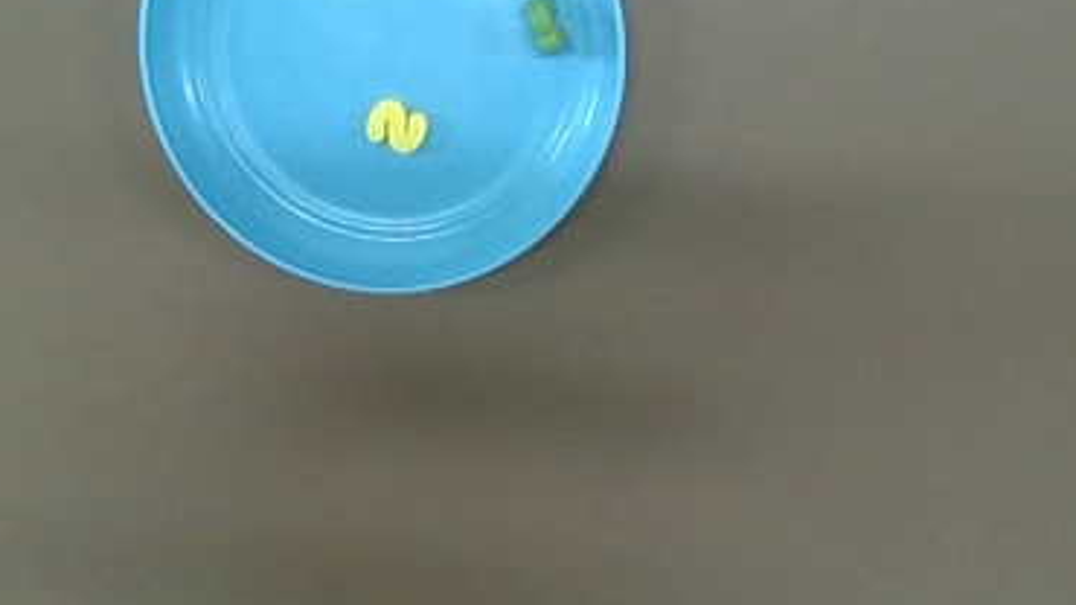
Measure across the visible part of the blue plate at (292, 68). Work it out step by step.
Actual size ≈ 19.6 cm
Edges: (141, 47), (623, 47)
Size in pixels = 623 − 141 = 482 px
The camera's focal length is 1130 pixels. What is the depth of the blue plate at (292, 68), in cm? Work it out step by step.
Depth = focal length × actual size ÷ size in pixels = 1130 × 19.6 ÷ 482 = 46.0 cm
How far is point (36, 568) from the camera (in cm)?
54.7
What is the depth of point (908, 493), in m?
0.52
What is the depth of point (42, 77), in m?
0.49
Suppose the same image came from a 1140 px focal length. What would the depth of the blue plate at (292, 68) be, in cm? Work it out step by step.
Depth = focal length × actual size ÷ size in pixels = 1140 × 19.6 ÷ 482 = 46.4 cm
